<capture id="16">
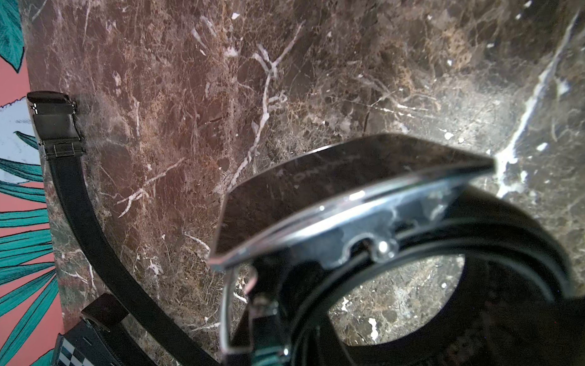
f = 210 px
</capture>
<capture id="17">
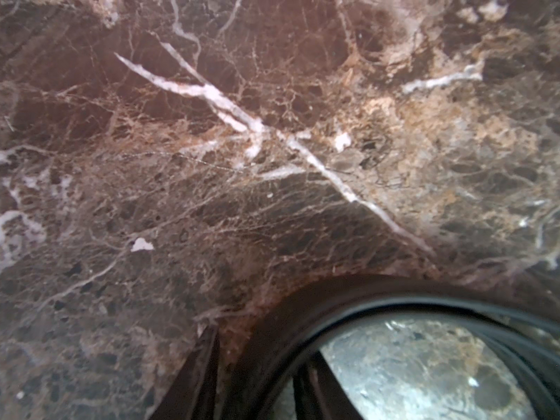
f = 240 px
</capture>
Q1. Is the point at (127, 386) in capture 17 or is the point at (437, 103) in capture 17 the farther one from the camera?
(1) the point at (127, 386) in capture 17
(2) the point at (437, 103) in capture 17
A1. (2) the point at (437, 103) in capture 17

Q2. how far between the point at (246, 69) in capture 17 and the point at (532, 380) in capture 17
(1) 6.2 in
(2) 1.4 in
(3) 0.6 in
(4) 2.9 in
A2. (1) 6.2 in

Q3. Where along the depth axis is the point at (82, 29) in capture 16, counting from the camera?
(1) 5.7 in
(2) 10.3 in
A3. (2) 10.3 in

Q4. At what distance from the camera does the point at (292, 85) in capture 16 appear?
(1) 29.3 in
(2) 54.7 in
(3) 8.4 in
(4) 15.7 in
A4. (3) 8.4 in

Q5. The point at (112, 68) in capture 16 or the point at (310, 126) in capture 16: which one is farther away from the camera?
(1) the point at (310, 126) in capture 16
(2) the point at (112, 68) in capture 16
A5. (2) the point at (112, 68) in capture 16

